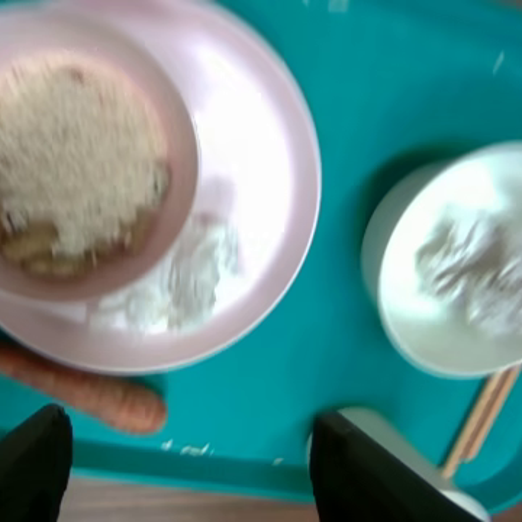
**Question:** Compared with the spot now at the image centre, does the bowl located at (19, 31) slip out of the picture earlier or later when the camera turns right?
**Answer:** earlier

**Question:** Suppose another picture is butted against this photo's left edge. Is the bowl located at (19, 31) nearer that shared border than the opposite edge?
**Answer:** yes

